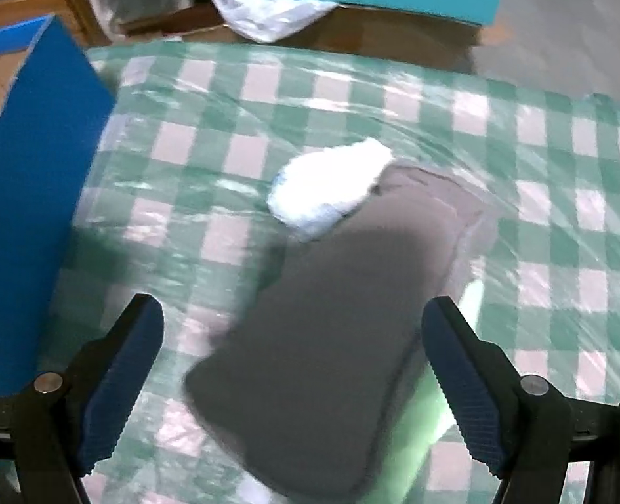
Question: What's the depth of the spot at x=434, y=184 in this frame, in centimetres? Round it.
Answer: 24 centimetres.

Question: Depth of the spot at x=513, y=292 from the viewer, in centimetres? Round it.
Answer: 28 centimetres.

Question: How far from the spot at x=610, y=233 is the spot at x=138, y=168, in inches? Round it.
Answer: 16 inches.

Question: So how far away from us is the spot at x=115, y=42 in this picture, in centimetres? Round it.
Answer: 69 centimetres.

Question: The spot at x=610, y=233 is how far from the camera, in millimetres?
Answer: 283 millimetres.

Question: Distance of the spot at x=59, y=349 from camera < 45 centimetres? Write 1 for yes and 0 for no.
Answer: 1

